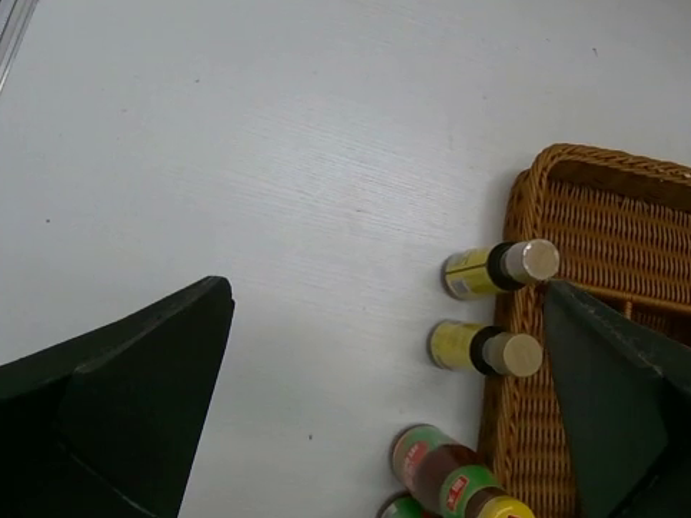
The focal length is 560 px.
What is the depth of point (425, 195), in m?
0.518
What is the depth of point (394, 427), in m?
0.478
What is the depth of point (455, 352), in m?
0.427
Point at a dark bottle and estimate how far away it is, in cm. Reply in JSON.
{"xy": [441, 472], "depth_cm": 36.9}
